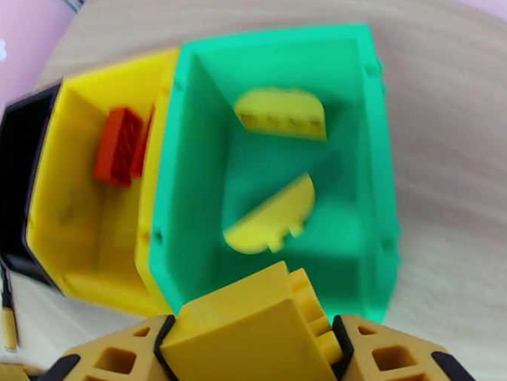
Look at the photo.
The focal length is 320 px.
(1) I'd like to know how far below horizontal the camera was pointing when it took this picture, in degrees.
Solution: 69
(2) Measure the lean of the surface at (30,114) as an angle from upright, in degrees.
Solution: 3
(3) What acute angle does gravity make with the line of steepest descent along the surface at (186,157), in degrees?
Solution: 0
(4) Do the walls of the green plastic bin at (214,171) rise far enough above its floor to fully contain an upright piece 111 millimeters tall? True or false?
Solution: False.
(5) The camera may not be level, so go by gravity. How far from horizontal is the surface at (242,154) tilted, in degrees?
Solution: 2
